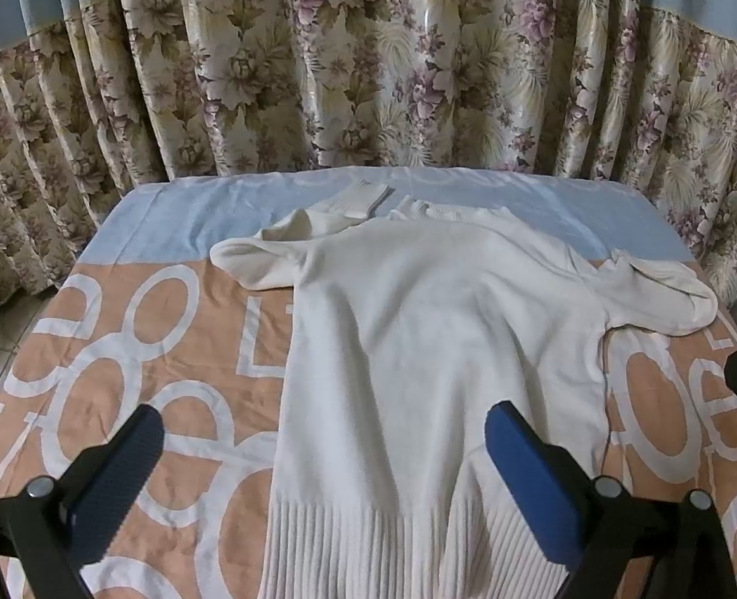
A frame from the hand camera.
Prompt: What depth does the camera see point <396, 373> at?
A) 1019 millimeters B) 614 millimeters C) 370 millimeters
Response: C)

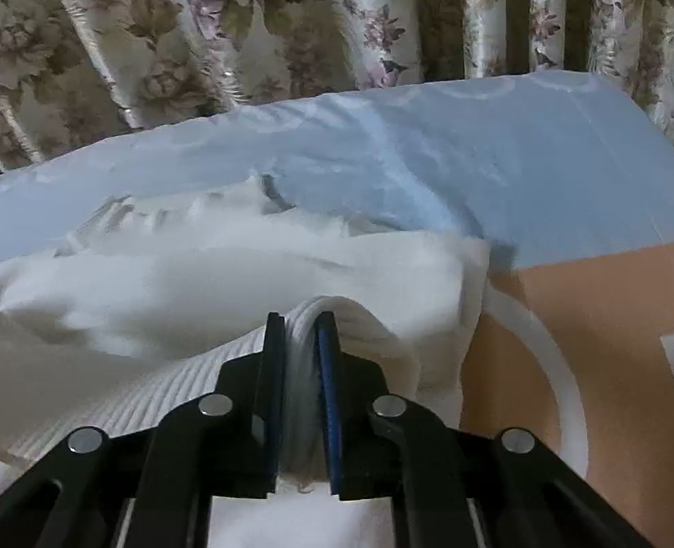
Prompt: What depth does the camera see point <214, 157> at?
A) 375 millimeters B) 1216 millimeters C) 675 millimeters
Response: A)

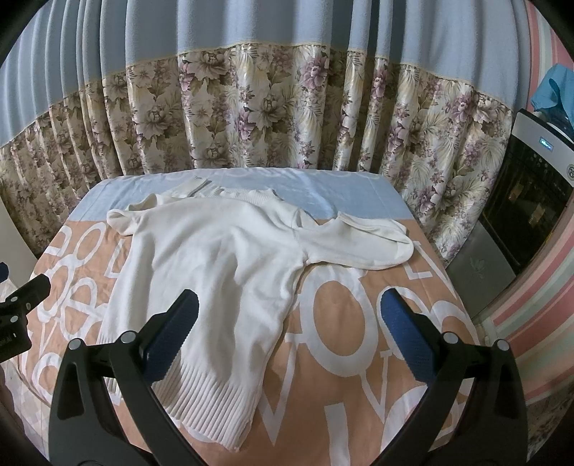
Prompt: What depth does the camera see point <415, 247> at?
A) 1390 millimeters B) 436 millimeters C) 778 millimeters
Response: B)

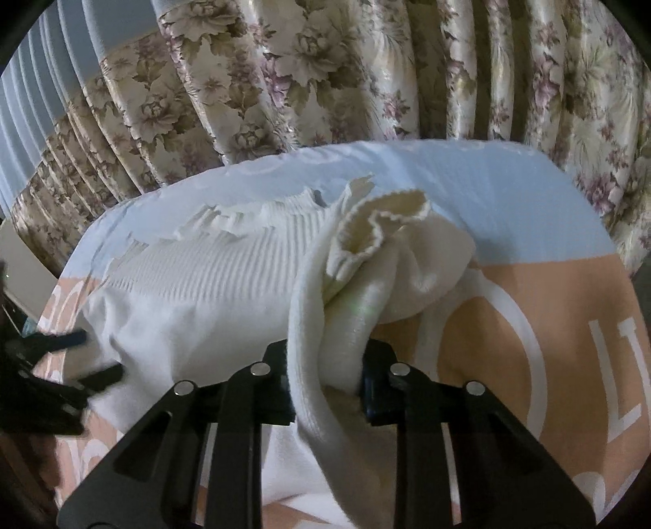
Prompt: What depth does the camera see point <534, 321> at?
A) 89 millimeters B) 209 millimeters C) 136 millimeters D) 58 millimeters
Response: C)

